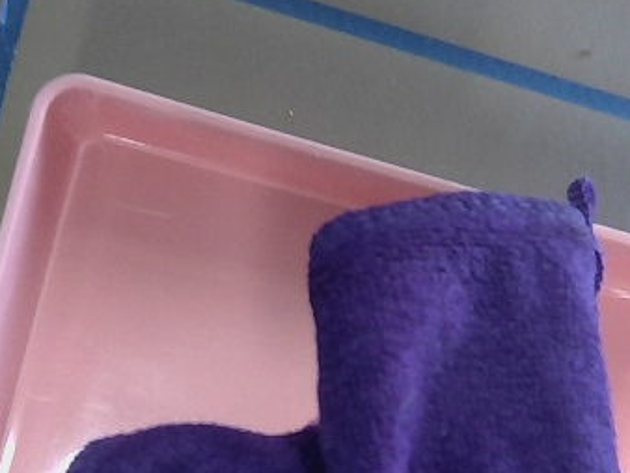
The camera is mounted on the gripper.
Does point column 51, row 330 lie farther from the camera than point column 595, row 47?

No.

Distance of point column 276, row 241 from camera < 0.17 m?

No.

What's the as-the-crow-flies distance from point column 276, row 241 to point column 595, row 47?

0.19 m.

Please tell me the depth of point column 174, row 336 as seen from the camera.

0.38 m.

Are the camera and point column 539, row 82 separated by more than 0.2 m?

Yes.

